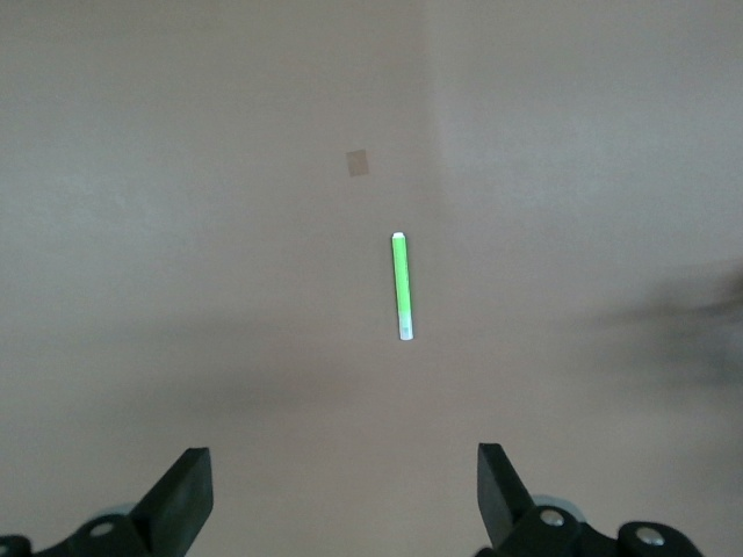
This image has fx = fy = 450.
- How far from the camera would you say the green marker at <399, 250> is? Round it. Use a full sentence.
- From where the picture was taken, the green marker at <399, 250> is about 55 cm away.
